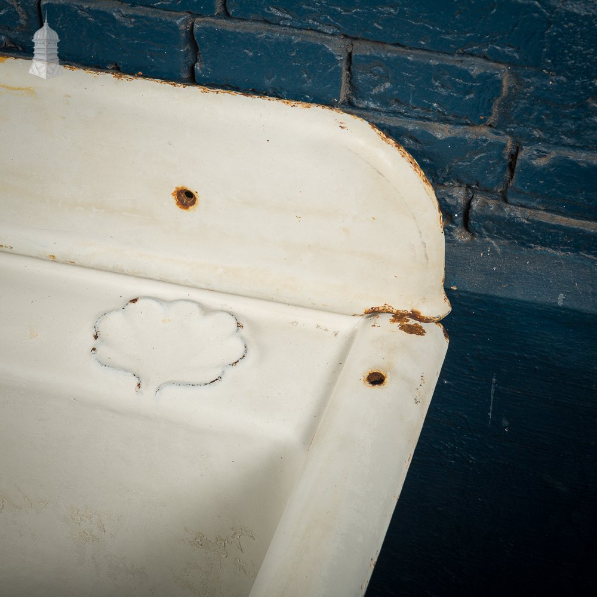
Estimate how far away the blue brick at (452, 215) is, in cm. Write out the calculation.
Edges: (455, 184), (455, 239)
Actual size ≈ 7.4 cm
Apparent size = 239 - 184 = 55 px
Focal length ≈ 600 px
Depth = focal length × actual size / apparent size = 600 × 7.4 / 55 = 80.7 cm
